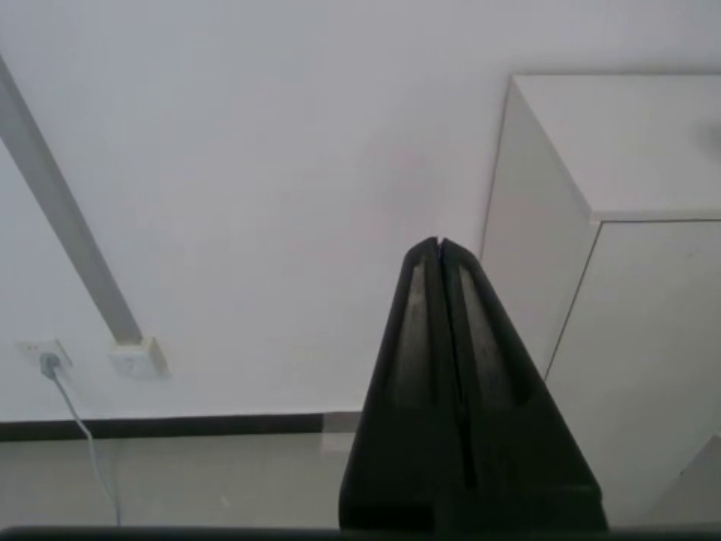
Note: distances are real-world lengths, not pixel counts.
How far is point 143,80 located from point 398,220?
0.337 m

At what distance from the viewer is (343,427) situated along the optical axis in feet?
3.219

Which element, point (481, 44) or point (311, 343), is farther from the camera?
point (311, 343)

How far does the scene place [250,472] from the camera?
94.3 cm

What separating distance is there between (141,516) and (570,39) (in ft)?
3.299

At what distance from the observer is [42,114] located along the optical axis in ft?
1.863

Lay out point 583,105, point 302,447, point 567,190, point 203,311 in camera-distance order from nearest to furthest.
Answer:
point 567,190, point 583,105, point 203,311, point 302,447

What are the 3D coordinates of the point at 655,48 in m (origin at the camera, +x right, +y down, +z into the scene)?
(0.335, -0.253, 0.527)

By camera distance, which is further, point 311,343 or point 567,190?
point 311,343

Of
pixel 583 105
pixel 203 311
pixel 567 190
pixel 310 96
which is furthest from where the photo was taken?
pixel 203 311

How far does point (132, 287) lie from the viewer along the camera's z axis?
0.735 meters

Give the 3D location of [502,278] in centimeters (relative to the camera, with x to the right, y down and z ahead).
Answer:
(16.9, 0.9, 57.2)

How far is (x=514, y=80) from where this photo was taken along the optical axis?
515mm

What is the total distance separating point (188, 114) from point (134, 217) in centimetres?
17.0

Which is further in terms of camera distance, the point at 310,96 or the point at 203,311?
the point at 203,311

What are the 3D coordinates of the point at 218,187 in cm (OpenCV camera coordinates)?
(-17.8, -10.5, 62.7)

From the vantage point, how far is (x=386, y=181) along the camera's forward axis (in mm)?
621

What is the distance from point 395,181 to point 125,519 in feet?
2.481

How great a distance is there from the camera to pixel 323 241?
2.241 feet

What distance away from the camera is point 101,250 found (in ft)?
2.261

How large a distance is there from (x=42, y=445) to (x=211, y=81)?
0.834 meters

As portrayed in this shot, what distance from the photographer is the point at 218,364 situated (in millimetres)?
857

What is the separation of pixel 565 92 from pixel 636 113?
74 mm
